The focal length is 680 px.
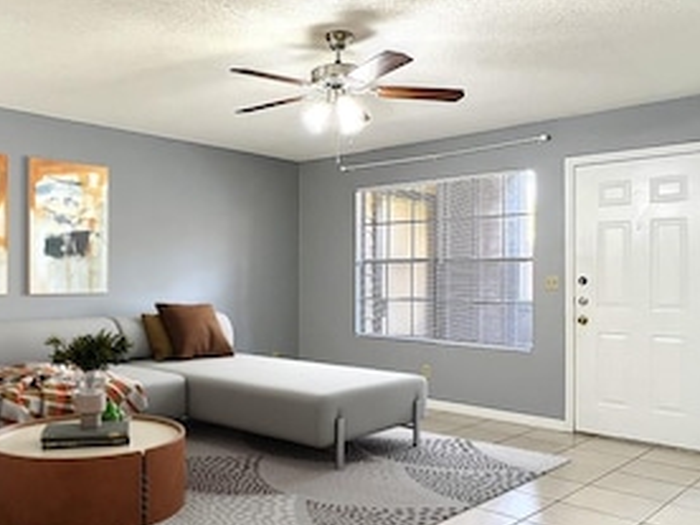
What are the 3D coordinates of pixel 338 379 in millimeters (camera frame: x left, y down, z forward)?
(106, 755, 4355)

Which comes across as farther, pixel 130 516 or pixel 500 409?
pixel 500 409

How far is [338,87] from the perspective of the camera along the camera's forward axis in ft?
11.1

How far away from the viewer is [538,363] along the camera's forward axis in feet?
17.7

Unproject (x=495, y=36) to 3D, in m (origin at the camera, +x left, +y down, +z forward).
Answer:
(-0.68, -1.10, 3.46)

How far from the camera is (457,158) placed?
585 cm

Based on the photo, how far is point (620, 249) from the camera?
16.6ft

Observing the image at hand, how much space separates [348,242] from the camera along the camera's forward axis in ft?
21.6

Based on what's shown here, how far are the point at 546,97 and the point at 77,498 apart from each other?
12.3 feet

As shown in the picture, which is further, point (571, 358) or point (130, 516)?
point (571, 358)

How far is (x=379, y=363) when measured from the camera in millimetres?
6357

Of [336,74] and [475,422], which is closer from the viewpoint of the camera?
[336,74]

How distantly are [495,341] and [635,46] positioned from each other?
2.70 meters

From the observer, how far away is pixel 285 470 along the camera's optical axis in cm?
391

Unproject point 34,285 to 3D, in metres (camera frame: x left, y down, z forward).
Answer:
(2.37, 0.17, 4.78)

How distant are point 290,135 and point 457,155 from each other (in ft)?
4.63

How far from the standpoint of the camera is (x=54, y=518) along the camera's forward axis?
2717 millimetres

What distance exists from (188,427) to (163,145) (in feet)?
7.94

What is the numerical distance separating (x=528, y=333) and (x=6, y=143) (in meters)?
4.19

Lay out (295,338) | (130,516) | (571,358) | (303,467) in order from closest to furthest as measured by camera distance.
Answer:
(130,516) < (303,467) < (571,358) < (295,338)

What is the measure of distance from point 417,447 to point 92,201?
3056 millimetres

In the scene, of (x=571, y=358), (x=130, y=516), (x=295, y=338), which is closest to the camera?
(x=130, y=516)
